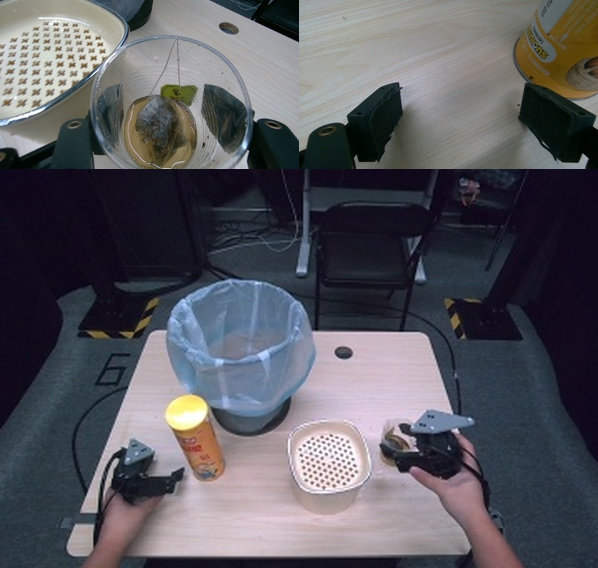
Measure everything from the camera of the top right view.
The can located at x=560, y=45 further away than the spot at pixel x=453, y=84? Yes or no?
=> no
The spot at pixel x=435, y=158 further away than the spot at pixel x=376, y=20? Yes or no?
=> no
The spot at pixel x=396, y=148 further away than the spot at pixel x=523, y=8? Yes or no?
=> no
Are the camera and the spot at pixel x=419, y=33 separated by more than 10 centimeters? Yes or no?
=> yes
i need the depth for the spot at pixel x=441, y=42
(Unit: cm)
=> 13.7 centimeters
